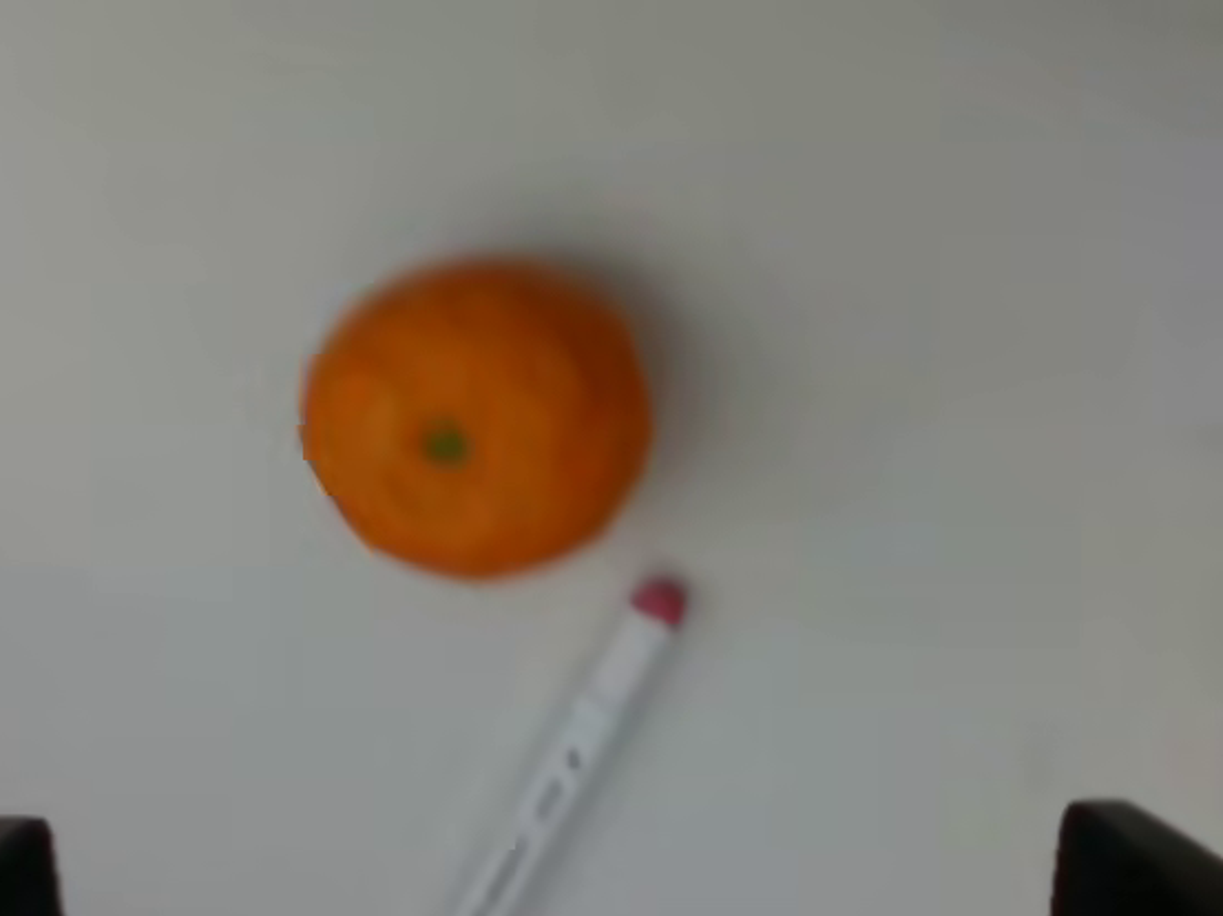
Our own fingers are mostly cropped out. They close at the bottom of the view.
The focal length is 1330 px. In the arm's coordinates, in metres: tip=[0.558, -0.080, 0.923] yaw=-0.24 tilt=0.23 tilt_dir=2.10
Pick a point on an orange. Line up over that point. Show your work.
Orange: pixel (478, 430)
Going straight down, the gripper lands at: (665, 478)
Error right in the image: about -0.034 m
Error up in the image: about 0.020 m
Image right, in the arm's axes = (cos(yaw), sin(yaw)) = (cos(-0.24), sin(-0.24)) = (0.971, -0.238)
Image up, in the arm's axes = (-sin(yaw), cos(yaw)) = (0.238, 0.971)
Move = error right * image right + error up * image up = -0.034 * (0.971, -0.238) + 0.020 * (0.238, 0.971) = (-0.028, 0.028) m
Goal = tip + move = (0.558, -0.080) + (-0.028, 0.028) = (0.530, -0.052) m
Length of the move = sqrt((-0.028)^2 + 0.028^2) = 0.040 m
Already lined up (within 0.02 m)? 0.040 >= 0.02, so no
